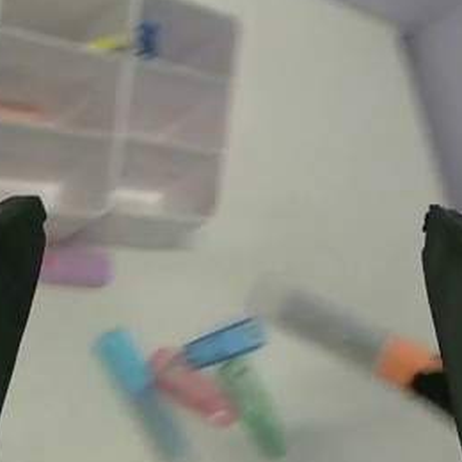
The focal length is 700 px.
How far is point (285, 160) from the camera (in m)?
0.72
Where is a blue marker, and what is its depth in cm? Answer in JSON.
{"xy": [118, 354], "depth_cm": 48.8}
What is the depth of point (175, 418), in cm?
50.5
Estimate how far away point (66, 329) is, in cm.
48.6
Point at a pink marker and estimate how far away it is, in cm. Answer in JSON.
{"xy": [189, 386], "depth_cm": 51.9}
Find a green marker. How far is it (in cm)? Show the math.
Pixel: (240, 381)
Endpoints: (230, 362), (281, 455)
Size in pixels = sqrt((281 - 230)^2 + (455 - 362)^2) = 106 px
Actual size: about 8.5 cm
Depth = focal length * actual size / size in pixels = 700 * 8.5 / 106 = 56.1 cm
